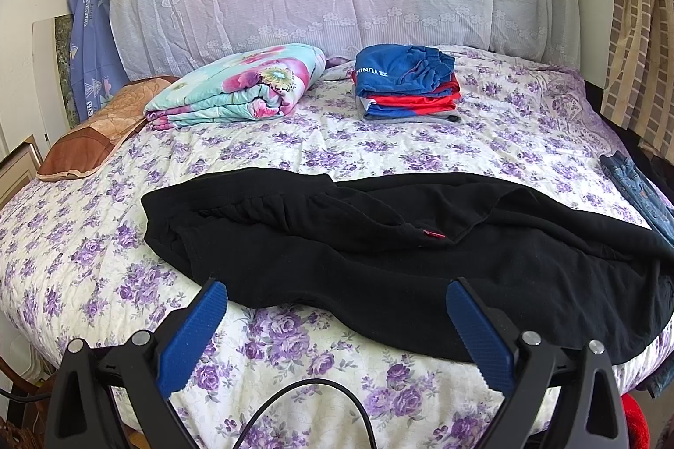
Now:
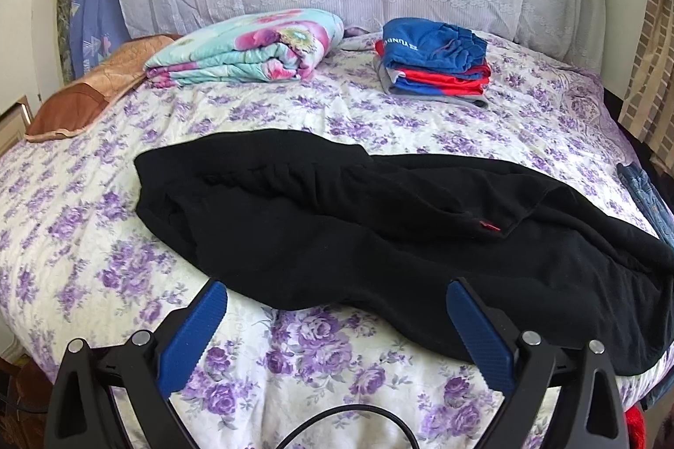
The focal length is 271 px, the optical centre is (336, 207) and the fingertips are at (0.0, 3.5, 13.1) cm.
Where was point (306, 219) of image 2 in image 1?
[278, 239]
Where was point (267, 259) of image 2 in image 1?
[245, 272]
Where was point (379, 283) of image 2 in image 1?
[333, 287]
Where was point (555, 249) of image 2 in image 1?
[510, 249]
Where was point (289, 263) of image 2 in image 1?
[261, 274]
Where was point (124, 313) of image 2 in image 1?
[138, 317]
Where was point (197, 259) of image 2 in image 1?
[191, 273]
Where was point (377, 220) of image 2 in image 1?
[334, 237]
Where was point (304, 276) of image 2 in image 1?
[272, 283]
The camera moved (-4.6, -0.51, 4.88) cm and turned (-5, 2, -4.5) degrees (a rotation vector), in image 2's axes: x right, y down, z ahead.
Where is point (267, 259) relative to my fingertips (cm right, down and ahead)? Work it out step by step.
Match in image 1: (245, 272)
Lens distortion: too large to triangulate
Depth by eye ≈ 17.7 cm
Right of the camera ≈ -4.7 cm
Down from the camera ≈ 3.6 cm
Offset = (right, down, depth) - fingertips = (-4.7, 3.6, 17.7) - (0.0, 3.5, 13.1) = (-4.7, 0.1, 4.6) cm
Between the fingers? no
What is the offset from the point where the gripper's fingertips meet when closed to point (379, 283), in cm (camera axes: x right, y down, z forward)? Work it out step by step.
Match in image 1: (333, 287)
Lens distortion: small
With the camera's turn undone = (333, 287) rotated by (5, -2, 4.5) degrees = (318, 261)
Disparity in x = 318 - 379 = -61 px
Pixels from centre = 318 - 336 = -18 px
Depth = (focal length × move right - pixels from centre × move ahead) / disparity = (271 × (-4.6) - (-18) × 4.88) / (-61) = (-1246.6 - (-87.84)) / (-61) = -1158.76 / (-61) = 19.0 cm
Right of the camera ≈ 3.1 cm
Down from the camera ≈ 5.6 cm
Offset = (right, down, depth) - fingertips = (3.1, 5.6, 19.0) - (0.0, 3.5, 13.1) = (3.1, 2.1, 5.9) cm
Between the fingers? no
